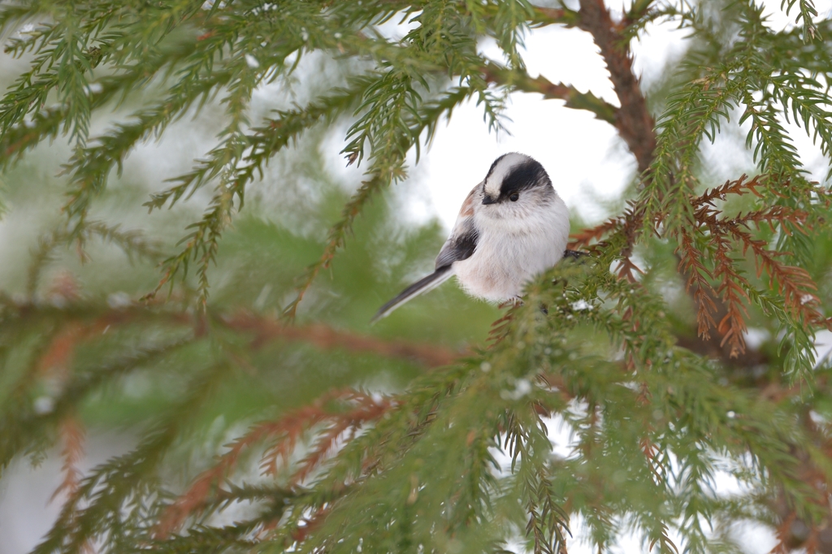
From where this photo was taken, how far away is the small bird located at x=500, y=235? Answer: 30.3 cm.
